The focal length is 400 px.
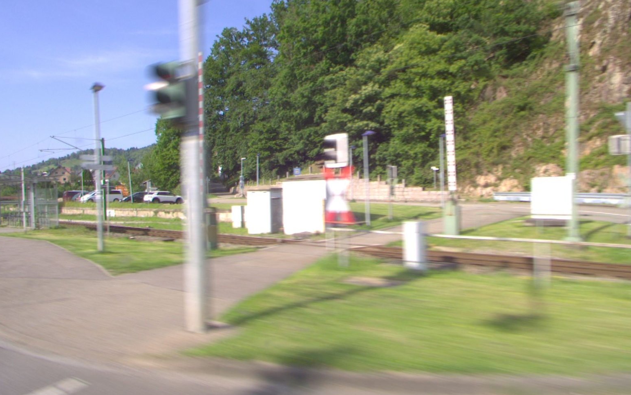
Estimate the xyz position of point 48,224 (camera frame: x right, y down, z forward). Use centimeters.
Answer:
(-1517, 149, 2320)

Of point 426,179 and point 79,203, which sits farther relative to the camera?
point 79,203

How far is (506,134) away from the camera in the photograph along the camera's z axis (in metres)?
37.5

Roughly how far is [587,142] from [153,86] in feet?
118

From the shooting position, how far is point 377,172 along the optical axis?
4516 cm

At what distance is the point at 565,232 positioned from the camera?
1424 centimetres

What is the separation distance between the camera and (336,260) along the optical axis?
9.09 meters

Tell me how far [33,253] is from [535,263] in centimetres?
1421

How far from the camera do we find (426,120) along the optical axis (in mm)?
39880

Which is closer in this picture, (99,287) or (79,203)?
(99,287)

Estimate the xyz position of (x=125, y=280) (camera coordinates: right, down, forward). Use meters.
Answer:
(-3.85, 1.61, 8.25)

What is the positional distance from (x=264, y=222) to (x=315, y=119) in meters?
30.9

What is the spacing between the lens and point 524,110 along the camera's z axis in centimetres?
3783

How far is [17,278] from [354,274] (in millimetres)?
6608

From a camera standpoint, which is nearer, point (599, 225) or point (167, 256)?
point (167, 256)

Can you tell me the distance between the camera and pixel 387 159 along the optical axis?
138ft

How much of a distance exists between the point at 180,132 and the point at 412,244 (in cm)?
490

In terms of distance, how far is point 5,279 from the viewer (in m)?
7.79

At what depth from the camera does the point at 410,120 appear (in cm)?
3890

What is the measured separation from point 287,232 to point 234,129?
57.8 metres

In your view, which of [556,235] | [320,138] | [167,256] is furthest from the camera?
[320,138]

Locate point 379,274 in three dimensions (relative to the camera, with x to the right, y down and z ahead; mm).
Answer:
(1314, 1501, 8102)

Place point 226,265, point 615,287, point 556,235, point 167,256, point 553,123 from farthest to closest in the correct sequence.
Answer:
1. point 553,123
2. point 556,235
3. point 167,256
4. point 226,265
5. point 615,287
